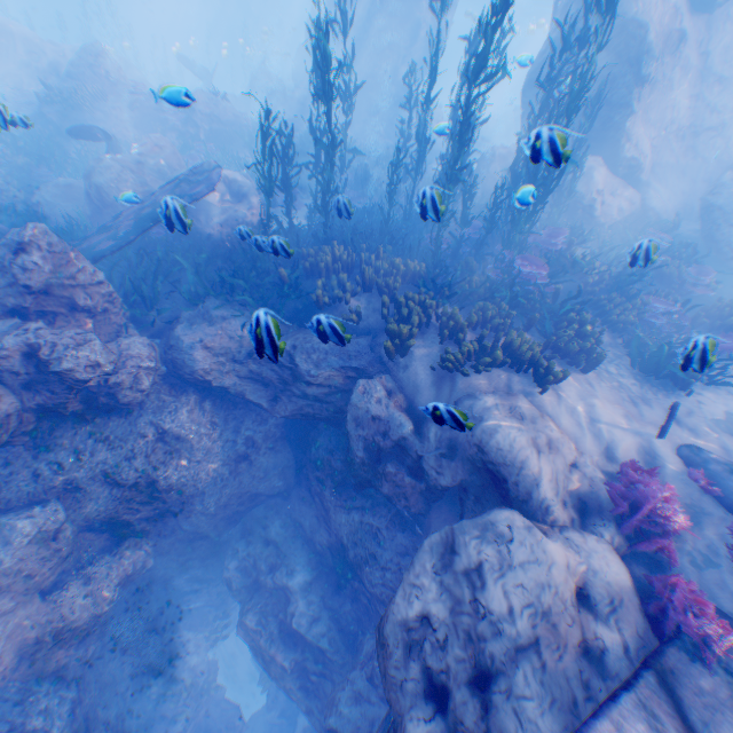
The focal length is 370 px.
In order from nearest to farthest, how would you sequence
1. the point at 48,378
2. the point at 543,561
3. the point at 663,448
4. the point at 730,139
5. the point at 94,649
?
the point at 543,561 < the point at 48,378 < the point at 663,448 < the point at 94,649 < the point at 730,139

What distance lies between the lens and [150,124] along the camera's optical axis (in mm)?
19156

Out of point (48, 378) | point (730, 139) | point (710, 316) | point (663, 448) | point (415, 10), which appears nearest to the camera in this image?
point (48, 378)

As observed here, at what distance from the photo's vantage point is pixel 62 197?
43.8ft

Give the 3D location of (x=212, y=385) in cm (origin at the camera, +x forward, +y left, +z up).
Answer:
(852, 358, -44)

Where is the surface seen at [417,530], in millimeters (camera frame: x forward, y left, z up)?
(7934, -1103, -3558)

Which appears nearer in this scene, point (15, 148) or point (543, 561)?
point (543, 561)

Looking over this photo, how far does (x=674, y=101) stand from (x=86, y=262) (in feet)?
70.8

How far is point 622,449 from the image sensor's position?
691 centimetres

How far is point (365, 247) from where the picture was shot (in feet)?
37.4

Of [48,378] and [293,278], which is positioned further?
[293,278]

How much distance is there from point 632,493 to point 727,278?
37.6 ft

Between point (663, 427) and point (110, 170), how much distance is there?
16821 mm

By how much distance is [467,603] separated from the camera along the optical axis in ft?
16.5

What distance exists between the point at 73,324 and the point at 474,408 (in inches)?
322

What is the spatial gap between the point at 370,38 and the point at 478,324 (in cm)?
2574

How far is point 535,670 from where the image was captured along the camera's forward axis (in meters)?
4.38

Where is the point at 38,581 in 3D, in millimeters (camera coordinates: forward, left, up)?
(6680, 5980, -3914)

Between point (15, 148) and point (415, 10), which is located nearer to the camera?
point (15, 148)

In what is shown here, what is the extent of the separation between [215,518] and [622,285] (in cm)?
1348

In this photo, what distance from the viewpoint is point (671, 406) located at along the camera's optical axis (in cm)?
688

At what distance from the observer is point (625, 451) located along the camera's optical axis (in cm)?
689

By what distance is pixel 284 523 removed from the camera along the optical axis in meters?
10.8
